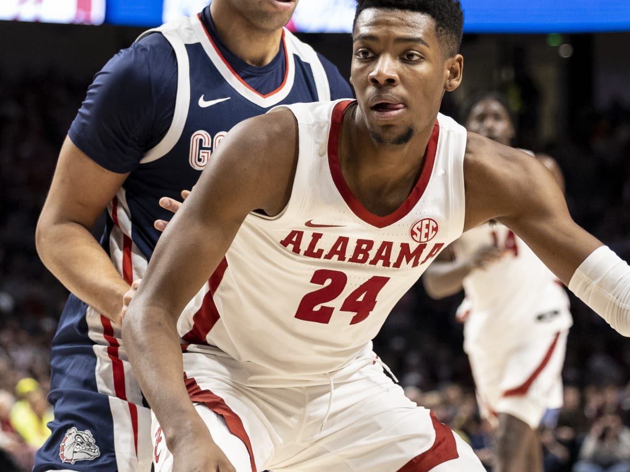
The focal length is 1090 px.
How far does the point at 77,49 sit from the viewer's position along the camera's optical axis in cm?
1820

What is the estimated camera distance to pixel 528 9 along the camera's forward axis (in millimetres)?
16484

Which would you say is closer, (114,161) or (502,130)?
(114,161)

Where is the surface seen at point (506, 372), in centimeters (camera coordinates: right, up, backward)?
(102, -73, -581)

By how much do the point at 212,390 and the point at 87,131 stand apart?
2.69 feet

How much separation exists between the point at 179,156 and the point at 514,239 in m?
3.26

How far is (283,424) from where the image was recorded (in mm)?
3021

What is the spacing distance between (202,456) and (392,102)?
3.42 ft

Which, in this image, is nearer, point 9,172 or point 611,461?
point 611,461

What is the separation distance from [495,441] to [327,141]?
3.18 m

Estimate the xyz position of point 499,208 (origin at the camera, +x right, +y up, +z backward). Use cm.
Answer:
(52, 8, -304)

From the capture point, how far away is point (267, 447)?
9.70 feet

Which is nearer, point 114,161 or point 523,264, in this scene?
point 114,161

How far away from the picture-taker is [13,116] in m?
16.7

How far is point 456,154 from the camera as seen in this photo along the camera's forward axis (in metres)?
3.05

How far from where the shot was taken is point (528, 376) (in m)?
5.73

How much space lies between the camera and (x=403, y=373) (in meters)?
13.9

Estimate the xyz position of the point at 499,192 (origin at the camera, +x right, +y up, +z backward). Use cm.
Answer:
(51, 12, -302)

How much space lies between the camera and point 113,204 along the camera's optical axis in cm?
331

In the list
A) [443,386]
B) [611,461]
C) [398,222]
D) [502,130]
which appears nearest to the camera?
[398,222]

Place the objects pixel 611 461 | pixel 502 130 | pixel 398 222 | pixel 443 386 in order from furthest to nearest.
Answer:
1. pixel 443 386
2. pixel 611 461
3. pixel 502 130
4. pixel 398 222

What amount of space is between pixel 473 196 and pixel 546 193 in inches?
8.0

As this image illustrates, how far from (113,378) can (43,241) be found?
0.45 m
